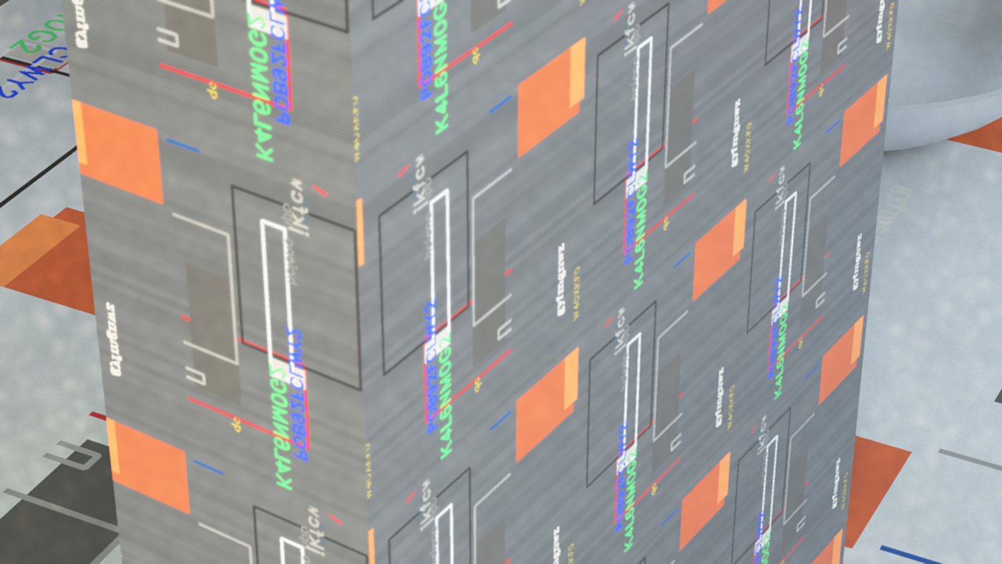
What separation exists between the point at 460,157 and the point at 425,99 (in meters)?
0.017

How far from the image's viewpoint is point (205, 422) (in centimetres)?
39.6

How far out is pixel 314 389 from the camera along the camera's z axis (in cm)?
37.7

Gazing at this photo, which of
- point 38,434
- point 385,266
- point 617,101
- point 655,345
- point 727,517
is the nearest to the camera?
point 385,266

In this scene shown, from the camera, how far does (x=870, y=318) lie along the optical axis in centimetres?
69.5

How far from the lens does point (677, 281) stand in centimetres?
45.5

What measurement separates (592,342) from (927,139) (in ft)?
1.101

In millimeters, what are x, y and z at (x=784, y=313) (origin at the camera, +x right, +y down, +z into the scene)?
(59, 7, 506)

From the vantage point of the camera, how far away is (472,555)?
0.418m

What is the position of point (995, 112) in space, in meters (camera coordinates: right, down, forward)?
(0.149, -0.051, 0.739)

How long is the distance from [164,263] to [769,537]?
0.201 metres

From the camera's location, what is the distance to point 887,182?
75.8cm

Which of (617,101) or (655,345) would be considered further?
(655,345)

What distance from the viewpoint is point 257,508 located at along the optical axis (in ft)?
1.308

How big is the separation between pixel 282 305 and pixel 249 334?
0.010m

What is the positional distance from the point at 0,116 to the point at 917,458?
1.073 feet

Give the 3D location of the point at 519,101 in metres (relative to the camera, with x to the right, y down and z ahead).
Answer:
(0.003, -0.028, 0.384)

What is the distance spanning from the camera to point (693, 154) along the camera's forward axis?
0.444 metres

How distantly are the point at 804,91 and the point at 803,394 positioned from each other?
8.0 centimetres

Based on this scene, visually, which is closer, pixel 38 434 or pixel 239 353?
pixel 239 353

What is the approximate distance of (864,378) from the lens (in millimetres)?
670

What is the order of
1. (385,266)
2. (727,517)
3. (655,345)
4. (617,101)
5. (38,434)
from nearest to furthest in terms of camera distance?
(385,266) < (617,101) < (655,345) < (727,517) < (38,434)
